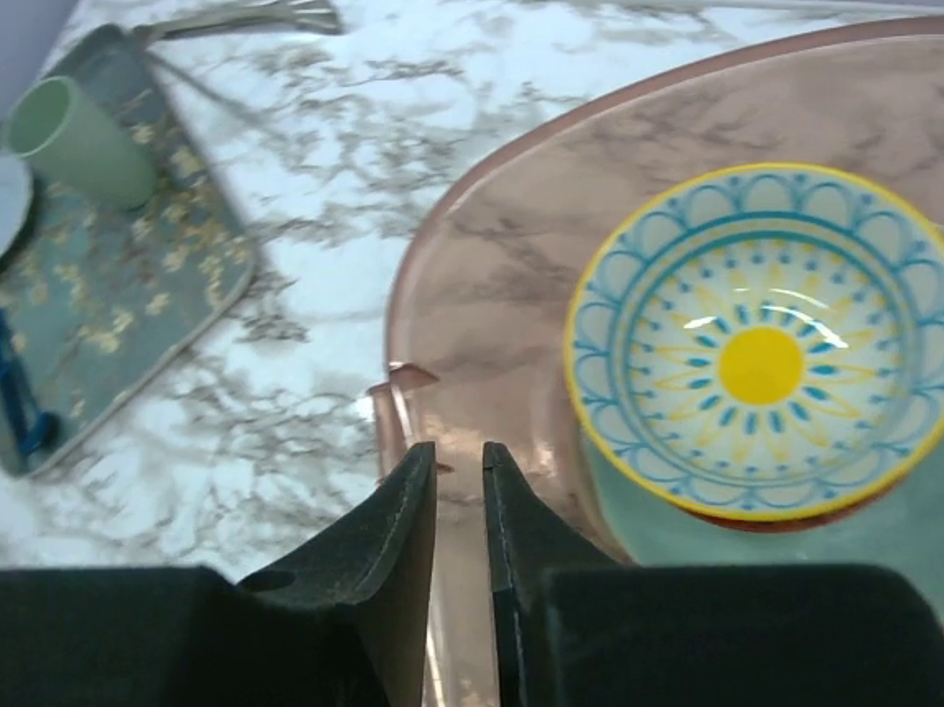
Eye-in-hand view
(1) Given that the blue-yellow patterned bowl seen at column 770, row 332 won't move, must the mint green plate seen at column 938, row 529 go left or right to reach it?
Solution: Left.
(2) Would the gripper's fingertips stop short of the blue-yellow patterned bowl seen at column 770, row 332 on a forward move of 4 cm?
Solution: Yes.
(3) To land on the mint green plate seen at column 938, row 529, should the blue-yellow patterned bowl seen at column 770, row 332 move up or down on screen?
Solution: Down.
